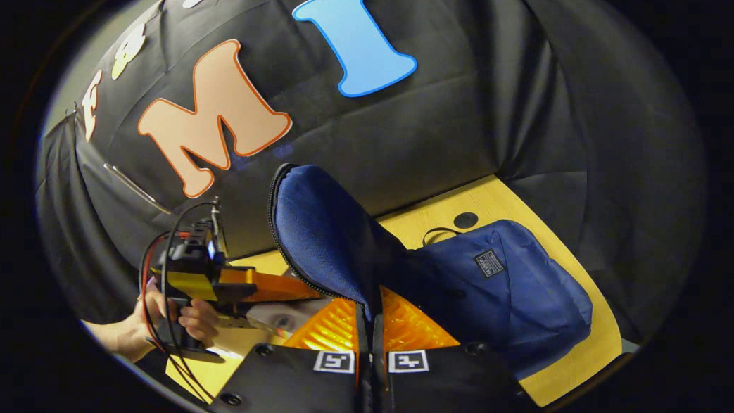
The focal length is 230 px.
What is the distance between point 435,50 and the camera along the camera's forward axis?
0.310 meters

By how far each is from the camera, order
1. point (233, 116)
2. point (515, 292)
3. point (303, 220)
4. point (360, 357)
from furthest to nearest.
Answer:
point (233, 116) → point (515, 292) → point (303, 220) → point (360, 357)

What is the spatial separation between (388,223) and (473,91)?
0.401 metres

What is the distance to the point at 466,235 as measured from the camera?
36.8 cm

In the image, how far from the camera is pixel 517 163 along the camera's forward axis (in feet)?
1.545

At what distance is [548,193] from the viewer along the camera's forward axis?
47.0cm

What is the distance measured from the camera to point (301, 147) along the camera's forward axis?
43.0 cm

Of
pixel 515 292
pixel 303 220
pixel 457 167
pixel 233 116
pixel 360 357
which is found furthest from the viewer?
pixel 457 167

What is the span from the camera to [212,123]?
37.2 cm

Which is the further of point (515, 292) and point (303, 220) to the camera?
point (515, 292)

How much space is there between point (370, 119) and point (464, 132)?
20.6 centimetres

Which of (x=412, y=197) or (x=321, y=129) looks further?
(x=412, y=197)

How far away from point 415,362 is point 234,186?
1.814 ft

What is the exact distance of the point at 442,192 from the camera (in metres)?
0.538

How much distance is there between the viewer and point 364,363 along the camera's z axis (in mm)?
69

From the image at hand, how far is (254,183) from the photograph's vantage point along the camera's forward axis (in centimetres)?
48.1

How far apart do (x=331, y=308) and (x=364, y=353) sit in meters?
0.040

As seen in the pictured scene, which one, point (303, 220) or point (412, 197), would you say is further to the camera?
point (412, 197)

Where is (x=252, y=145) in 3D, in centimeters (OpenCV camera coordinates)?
(-24.4, -14.2, 41.8)

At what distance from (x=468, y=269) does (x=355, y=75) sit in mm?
423

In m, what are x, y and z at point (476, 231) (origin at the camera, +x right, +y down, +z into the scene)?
(0.194, 0.054, 0.366)

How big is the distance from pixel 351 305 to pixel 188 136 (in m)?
0.550

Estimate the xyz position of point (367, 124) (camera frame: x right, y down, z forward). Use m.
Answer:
(0.001, -0.179, 0.406)
